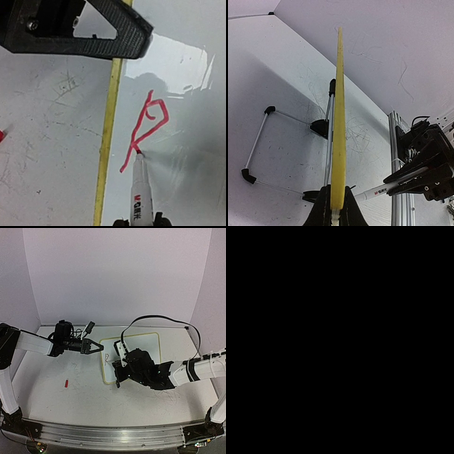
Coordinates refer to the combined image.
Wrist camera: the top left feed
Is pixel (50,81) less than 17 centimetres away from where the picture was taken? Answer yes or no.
no
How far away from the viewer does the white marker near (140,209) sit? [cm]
9.9 centimetres
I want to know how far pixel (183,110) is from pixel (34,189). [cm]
20.2 centimetres
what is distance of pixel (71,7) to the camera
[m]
0.155 metres
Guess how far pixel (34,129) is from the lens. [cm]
31.7 centimetres
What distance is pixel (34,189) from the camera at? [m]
0.269 metres
